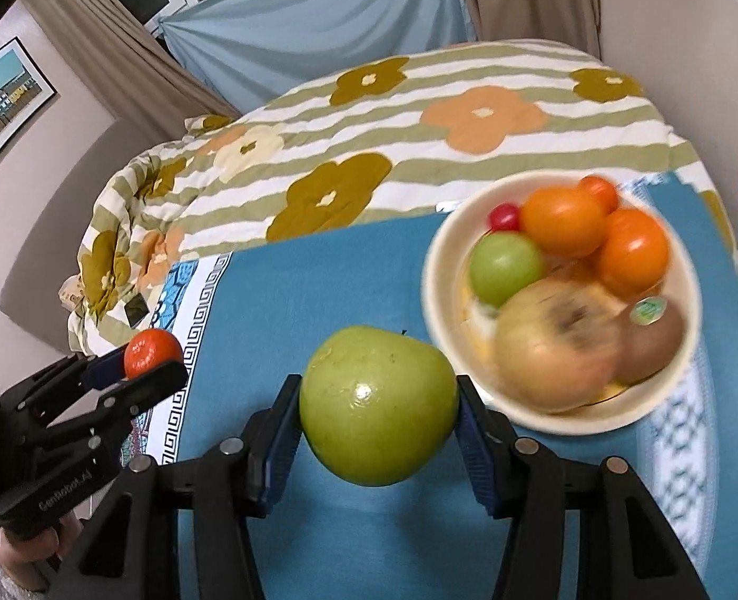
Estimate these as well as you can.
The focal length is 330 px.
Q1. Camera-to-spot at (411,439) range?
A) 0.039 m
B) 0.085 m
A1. B

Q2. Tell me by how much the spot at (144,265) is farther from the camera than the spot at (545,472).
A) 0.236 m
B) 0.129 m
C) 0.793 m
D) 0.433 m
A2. C

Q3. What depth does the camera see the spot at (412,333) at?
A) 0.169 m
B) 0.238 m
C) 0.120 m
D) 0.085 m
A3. B

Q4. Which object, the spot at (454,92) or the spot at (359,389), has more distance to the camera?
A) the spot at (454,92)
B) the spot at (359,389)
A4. A

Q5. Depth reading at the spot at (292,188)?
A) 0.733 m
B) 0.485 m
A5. A

